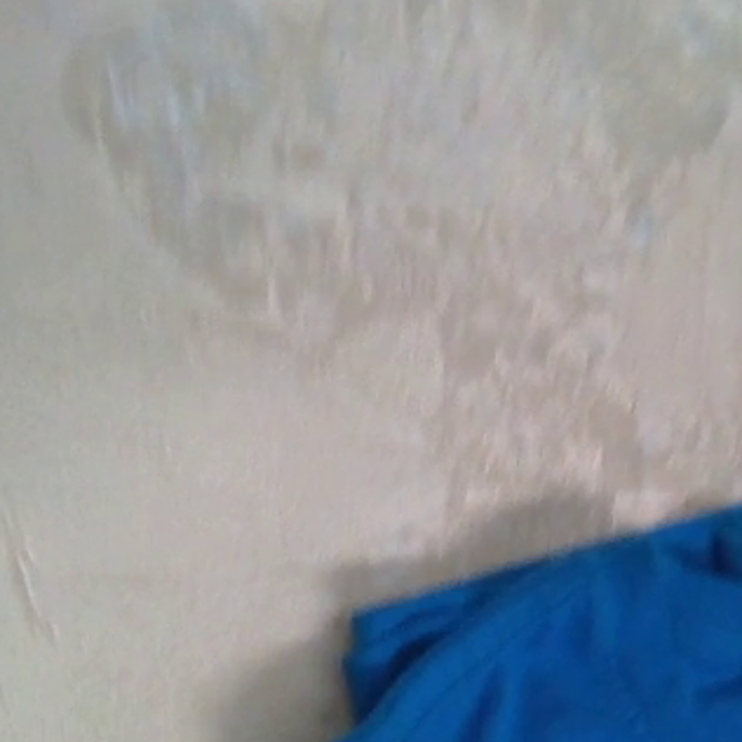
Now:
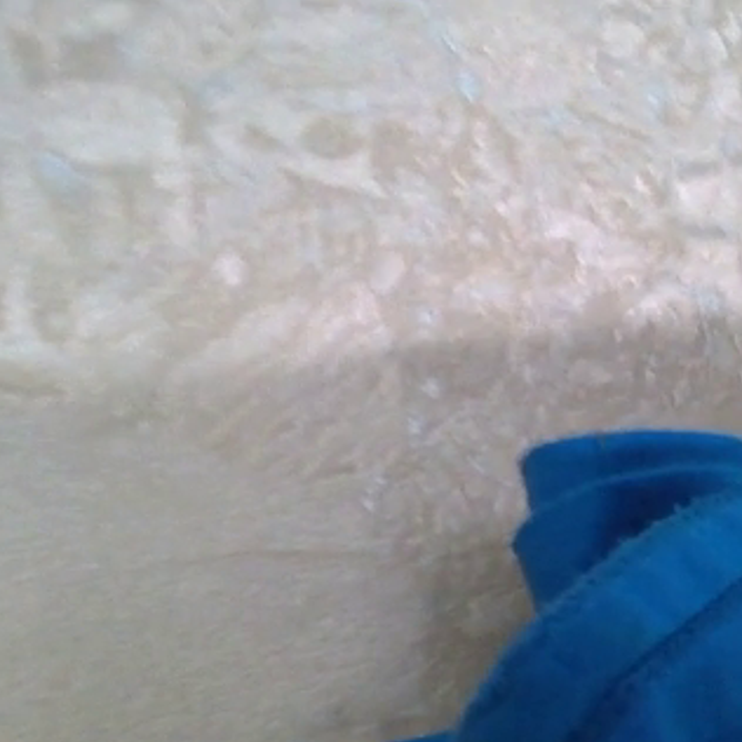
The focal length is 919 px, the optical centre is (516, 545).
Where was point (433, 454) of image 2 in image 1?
[456, 406]
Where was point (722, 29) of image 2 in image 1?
[619, 176]
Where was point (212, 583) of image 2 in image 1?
[354, 456]
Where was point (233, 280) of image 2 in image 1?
[368, 294]
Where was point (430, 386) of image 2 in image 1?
[457, 369]
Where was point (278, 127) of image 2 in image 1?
[393, 207]
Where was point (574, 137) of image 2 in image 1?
[537, 233]
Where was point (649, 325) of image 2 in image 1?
[565, 351]
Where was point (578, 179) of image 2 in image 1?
[537, 260]
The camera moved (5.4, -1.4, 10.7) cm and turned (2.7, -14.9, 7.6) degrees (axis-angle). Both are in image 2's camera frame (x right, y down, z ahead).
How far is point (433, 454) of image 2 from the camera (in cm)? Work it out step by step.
Same point in image 1: (456, 406)
Lens distortion: small
Without the rotation = (456, 406) rotated by (-2.7, 14.9, -7.6) degrees = (681, 442)
Parallax in x = 681 − 433 = 248 px
Pixels from centre = 681 − 516 = 165 px
Depth = (focal length × move right − pixels from centre × move ahead) ÷ parallax = (919 × 5.4 − 165 × 10.7) ÷ 248 = (4962.6 − 1765.5) ÷ 248 = 3197.1 ÷ 248 = 12.9 cm
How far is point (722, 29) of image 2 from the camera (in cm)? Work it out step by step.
Same point in image 1: (619, 176)
Lens distortion: small
Without the rotation = (619, 176) rotated by (-2.7, 14.9, -7.6) degrees = (818, 179)
Parallax in y = 179 − 29 = 150 px
Pixels from centre = 179 − 545 = -366 px
Depth = (focal length × move down − pixels from centre × move ahead) ÷ parallax = (919 × (-1.4) − (-366) × 10.7) ÷ 150 = (-1286.6 − (-3916.2)) ÷ 150 = 2629.6 ÷ 150 = 17.5 cm
